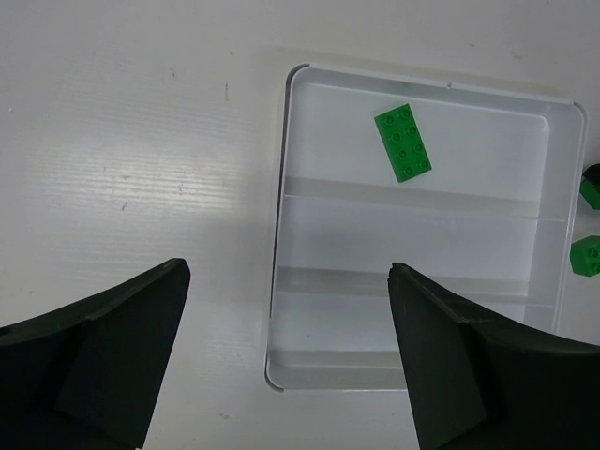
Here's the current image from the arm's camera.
How much does the green brick seen at column 398, row 130 measure along its longest side?
[a] 1.2 inches
[b] 0.6 inches
[c] 2.4 inches
[d] 4.8 inches
c
Can you estimate how wide the green brick seen at column 398, row 130 actually is?
[a] 1.3 inches
[b] 2.2 inches
[c] 6.4 inches
[d] 3.8 inches
a
From the camera, how far is the green brick seen at column 398, row 130?
[a] 6.4 inches
[b] 53.1 inches
[c] 26.2 inches
[d] 12.9 inches
d
